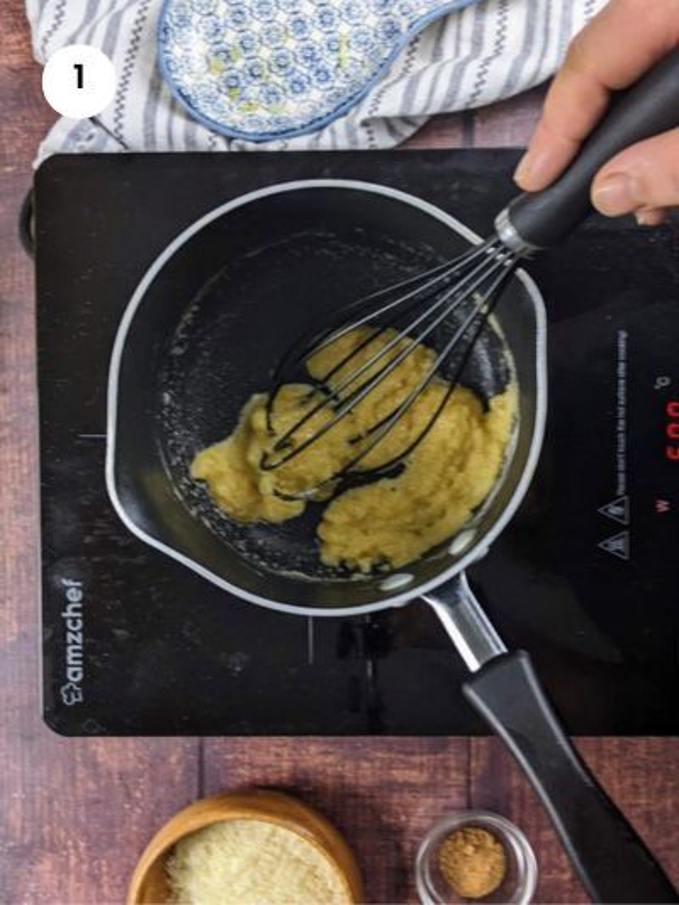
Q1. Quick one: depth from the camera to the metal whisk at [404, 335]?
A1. 76.3 centimetres

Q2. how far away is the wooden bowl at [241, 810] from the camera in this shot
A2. 82.9 centimetres

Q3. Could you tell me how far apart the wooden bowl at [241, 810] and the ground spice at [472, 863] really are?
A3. 11.2 centimetres

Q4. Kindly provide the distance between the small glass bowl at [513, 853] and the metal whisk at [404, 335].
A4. 26.2 centimetres

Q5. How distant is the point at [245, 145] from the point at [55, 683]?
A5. 26.2 centimetres

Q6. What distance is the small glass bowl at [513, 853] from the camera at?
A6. 85.6 centimetres

